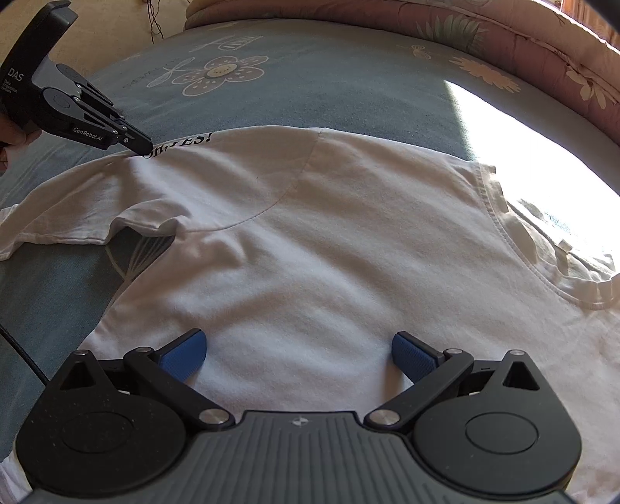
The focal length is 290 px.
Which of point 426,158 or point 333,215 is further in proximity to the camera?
point 426,158

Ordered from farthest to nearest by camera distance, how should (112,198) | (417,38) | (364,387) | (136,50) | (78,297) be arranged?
1. (136,50)
2. (417,38)
3. (112,198)
4. (78,297)
5. (364,387)

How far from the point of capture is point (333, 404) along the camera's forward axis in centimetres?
12.8

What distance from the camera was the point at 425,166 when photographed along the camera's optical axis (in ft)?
0.71

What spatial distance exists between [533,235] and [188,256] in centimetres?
25.6

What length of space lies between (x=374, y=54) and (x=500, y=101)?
8.79 inches

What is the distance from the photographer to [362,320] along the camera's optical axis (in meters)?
0.15

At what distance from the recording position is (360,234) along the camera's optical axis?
182 mm

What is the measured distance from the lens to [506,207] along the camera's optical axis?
7.34 inches

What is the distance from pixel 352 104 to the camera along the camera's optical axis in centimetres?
27.5

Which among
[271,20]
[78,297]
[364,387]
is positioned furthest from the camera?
[271,20]

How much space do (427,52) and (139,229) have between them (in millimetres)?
586

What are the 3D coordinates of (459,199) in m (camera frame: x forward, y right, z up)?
(0.197, 0.125, 0.053)

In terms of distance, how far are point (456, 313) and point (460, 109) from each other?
0.28 m

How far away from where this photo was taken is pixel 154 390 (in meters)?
0.07

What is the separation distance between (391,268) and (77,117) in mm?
251

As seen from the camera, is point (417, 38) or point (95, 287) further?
point (417, 38)

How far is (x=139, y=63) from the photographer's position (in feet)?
1.73

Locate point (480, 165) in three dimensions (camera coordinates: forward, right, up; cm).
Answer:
(20.5, 15.8, 8.9)

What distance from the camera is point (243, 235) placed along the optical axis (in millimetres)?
182

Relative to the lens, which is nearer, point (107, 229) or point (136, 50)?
point (107, 229)

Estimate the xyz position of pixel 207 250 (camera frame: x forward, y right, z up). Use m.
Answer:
(0.174, -0.058, 0.010)

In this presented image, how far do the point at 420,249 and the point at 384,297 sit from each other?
0.145 feet
